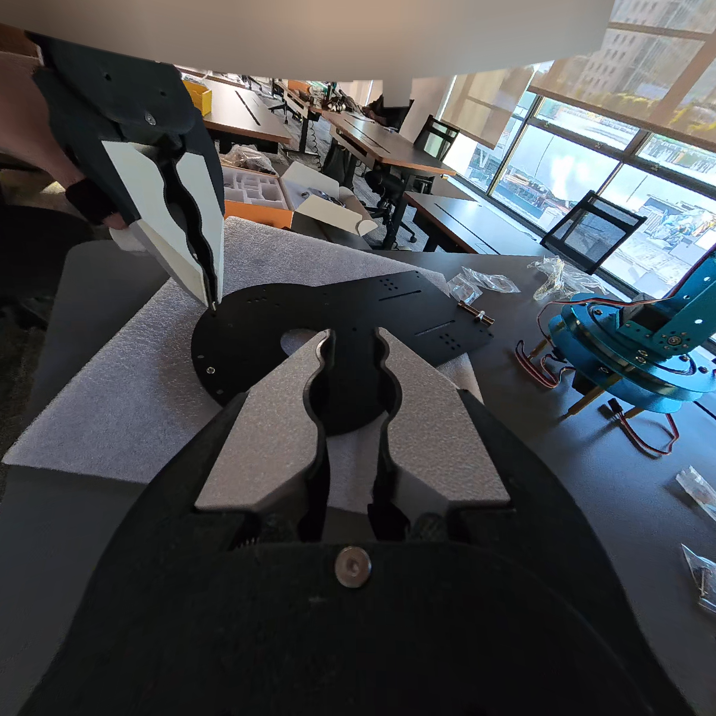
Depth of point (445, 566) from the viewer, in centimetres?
About 5.0 centimetres.
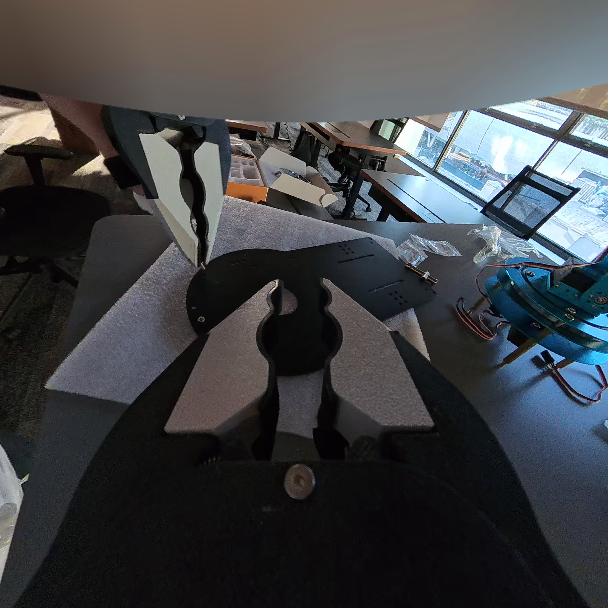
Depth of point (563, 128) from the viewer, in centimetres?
About 259.8 centimetres.
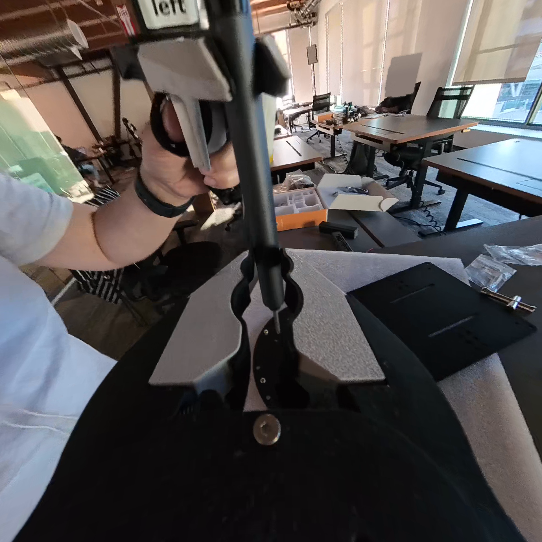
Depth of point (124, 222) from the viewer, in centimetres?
About 31.4 centimetres.
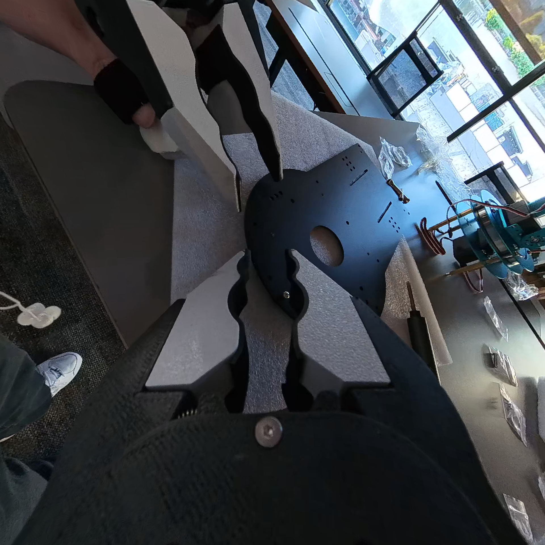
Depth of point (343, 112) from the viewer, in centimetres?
About 134.2 centimetres.
